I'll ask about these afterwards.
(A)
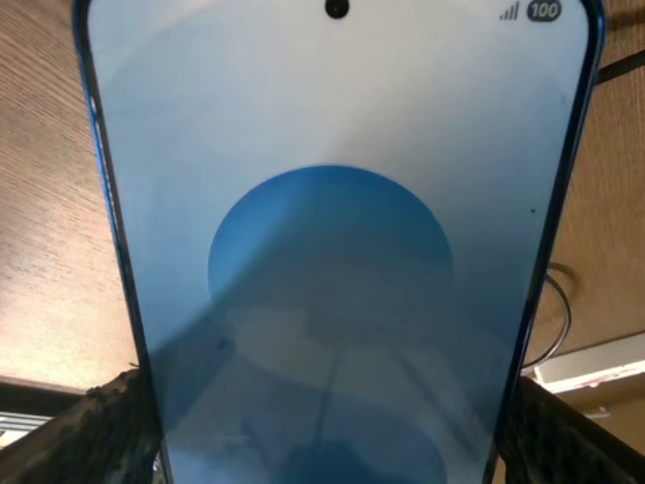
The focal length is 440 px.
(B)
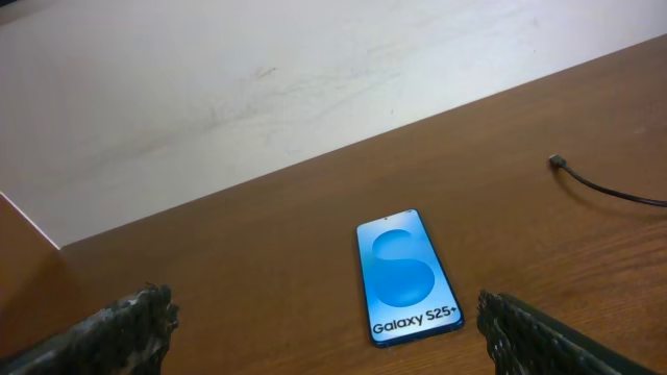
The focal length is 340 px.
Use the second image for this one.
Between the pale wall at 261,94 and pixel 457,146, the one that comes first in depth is pixel 457,146.
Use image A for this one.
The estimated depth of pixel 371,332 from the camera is 8.1 centimetres.
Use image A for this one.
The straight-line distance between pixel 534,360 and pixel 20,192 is 45.1 centimetres.
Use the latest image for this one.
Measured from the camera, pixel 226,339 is 32.9 centimetres away.
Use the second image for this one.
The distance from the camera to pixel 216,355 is 31.8 centimetres.
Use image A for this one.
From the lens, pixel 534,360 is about 43.9 centimetres away.
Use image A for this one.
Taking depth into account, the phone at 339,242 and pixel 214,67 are 3.3 centimetres apart.
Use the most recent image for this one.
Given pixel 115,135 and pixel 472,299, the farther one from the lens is pixel 115,135.
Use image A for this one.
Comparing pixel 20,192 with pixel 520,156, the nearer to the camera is pixel 520,156.
